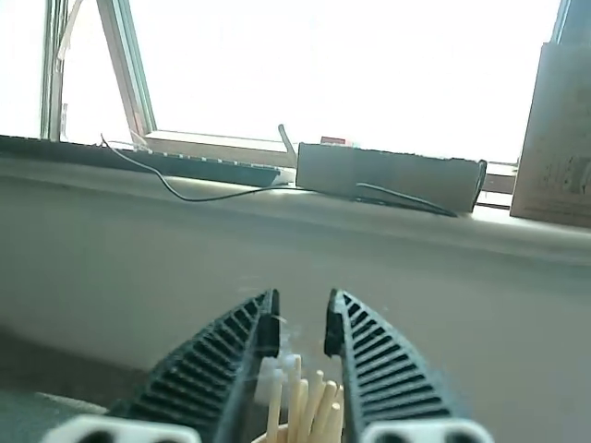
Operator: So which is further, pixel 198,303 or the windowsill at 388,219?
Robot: pixel 198,303
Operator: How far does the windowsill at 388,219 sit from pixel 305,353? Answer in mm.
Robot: 192
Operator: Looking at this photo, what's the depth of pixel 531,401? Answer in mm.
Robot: 410
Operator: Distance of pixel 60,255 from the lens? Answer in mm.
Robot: 573
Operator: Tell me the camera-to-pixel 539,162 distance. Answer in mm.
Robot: 415
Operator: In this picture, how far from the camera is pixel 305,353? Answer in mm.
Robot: 485
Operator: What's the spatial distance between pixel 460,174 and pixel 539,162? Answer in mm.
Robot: 97
